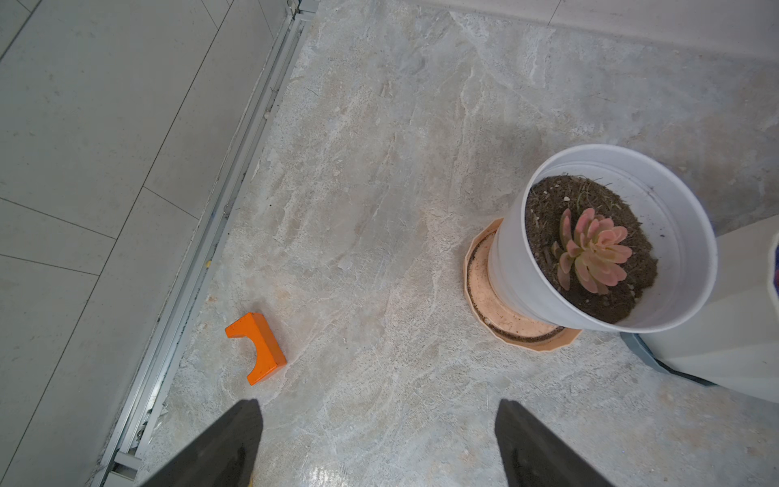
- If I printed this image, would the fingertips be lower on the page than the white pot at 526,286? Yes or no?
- Yes.
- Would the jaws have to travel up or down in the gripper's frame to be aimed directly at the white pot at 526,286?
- For pointing at the white pot at 526,286, the required vertical shift in the gripper frame is down.
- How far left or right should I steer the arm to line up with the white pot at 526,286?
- The TCP must translate sideways to align with the white pot at 526,286, by 11.2 cm right.
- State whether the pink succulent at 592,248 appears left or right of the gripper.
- With respect to the fingers, the pink succulent at 592,248 is located on the right.
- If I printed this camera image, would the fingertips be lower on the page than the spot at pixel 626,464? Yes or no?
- No.
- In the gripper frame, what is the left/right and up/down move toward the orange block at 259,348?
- In the gripper's frame, pointing the fingers straight at the orange block at 259,348 calls for a shift of 11.5 cm left and 10.4 cm down.
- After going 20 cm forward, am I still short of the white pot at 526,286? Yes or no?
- no
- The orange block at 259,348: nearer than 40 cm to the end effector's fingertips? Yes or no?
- yes
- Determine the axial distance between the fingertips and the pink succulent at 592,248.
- The forward distance from the fingertips along the gripper's pointing direction to the pink succulent at 592,248 is 12.4 cm.
